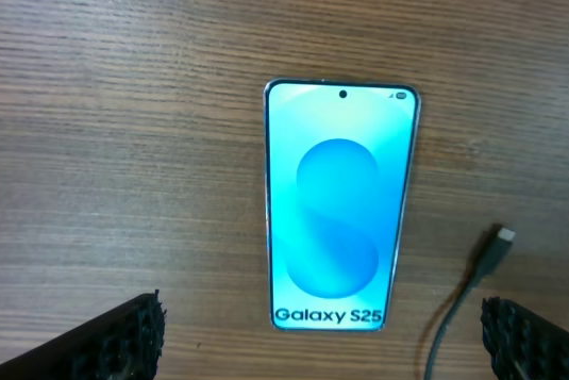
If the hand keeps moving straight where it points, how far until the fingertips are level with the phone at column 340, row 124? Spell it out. Nine centimetres.
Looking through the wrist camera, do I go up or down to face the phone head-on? Up.
